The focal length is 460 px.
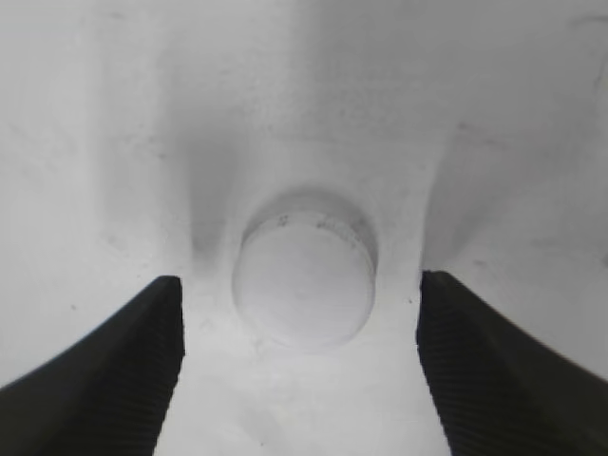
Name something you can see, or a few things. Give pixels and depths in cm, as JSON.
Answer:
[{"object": "cap", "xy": [304, 278], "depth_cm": 12.6}]

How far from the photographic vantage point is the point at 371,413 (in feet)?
0.483

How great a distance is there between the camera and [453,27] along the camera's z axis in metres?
0.105

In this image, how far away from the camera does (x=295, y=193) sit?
0.123 m

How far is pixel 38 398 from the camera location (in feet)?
0.226

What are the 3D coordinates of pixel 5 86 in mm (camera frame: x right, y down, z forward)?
(-77, -32, 120)

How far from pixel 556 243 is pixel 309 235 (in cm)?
6.4

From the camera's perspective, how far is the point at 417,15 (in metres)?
0.105

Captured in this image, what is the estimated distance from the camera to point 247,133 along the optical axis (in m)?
0.118

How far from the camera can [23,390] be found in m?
0.071

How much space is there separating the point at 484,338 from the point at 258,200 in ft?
0.214

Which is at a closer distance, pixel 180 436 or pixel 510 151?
pixel 510 151

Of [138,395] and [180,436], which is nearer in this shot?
[138,395]

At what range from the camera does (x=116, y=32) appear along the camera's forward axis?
0.369 feet

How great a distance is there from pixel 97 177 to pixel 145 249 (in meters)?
0.024

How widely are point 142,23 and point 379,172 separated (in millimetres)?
67

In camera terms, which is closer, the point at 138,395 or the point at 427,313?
the point at 138,395

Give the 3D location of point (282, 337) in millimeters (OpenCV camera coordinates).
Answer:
(-7, 36, 131)
